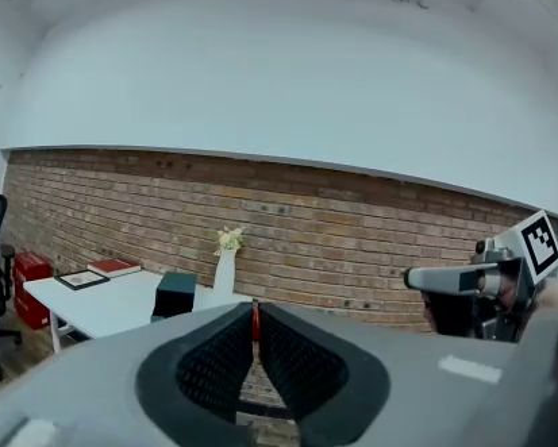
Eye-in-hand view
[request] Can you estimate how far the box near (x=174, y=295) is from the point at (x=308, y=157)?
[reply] Approximately 79.6 cm
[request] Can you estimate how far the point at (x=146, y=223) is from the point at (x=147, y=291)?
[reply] Approximately 42.6 cm
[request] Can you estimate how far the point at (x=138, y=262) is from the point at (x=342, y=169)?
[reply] Approximately 120.7 cm
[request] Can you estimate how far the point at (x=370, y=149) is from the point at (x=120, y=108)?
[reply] Approximately 139.6 cm
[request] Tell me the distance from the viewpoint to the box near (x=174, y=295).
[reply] Approximately 70.5 cm
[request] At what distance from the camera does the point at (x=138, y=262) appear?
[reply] Approximately 101.0 cm
